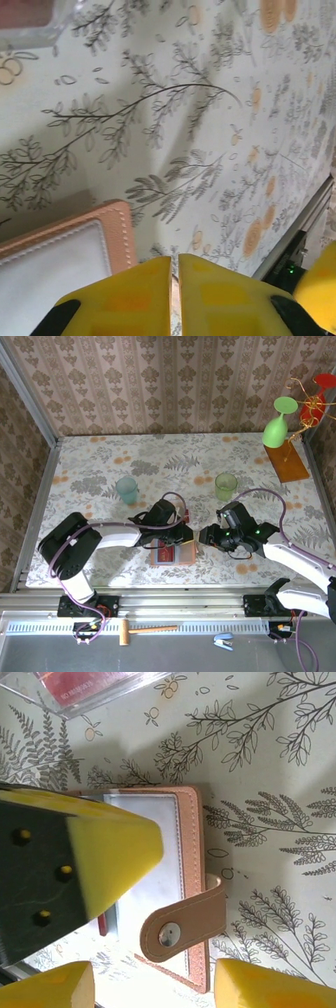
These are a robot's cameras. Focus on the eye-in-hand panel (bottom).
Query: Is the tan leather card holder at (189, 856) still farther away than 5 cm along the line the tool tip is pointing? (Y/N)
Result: Y
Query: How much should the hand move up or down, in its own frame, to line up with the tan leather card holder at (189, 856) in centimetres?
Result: 0.1 cm up
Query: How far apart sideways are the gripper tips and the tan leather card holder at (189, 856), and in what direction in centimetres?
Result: 1.8 cm to the right
